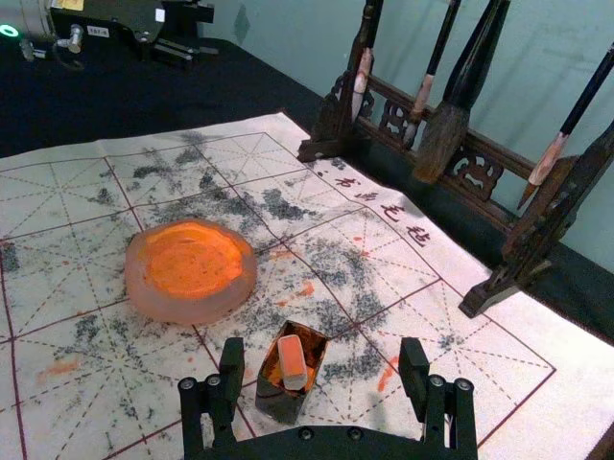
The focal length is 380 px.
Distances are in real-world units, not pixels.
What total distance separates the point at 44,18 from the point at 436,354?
431 millimetres

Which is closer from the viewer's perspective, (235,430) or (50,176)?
(235,430)

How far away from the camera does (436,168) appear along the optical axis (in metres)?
0.319

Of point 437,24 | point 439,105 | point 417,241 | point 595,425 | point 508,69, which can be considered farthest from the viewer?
point 437,24

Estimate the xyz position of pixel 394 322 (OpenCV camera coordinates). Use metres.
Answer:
(0.066, 0.068, 0.276)

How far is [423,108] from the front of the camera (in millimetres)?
336

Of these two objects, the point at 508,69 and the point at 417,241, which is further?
the point at 508,69

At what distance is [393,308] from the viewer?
28.6 centimetres

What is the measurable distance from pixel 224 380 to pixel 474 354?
0.638ft

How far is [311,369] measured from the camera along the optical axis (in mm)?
196

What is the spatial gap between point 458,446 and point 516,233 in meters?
0.214

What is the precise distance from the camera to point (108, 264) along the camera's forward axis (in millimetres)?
286

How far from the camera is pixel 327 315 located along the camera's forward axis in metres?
0.271

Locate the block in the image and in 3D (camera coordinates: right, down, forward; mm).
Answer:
(292, 361), at (-5, 57, 163)

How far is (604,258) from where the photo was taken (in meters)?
0.355

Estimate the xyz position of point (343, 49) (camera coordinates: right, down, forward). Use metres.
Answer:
(0.059, -0.273, 0.567)

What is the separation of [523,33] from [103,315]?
0.448 metres

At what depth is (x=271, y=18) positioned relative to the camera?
0.688 meters
